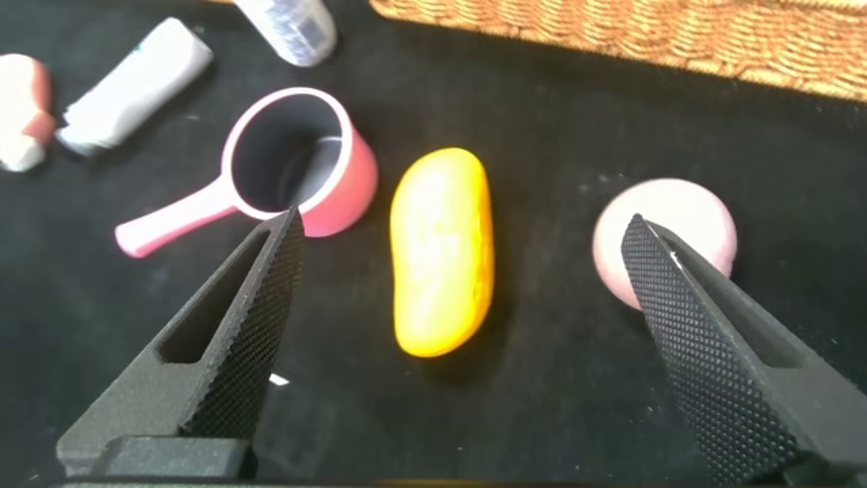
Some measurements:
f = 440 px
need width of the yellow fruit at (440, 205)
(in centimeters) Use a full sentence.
The yellow fruit at (440, 205) measures 5.5 centimeters across.
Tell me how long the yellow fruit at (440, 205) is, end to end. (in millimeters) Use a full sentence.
The real-world length of the yellow fruit at (440, 205) comes to approximately 112 millimeters.
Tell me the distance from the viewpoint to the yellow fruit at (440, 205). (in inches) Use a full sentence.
The camera sees the yellow fruit at (440, 205) at a depth of 9.3 inches.
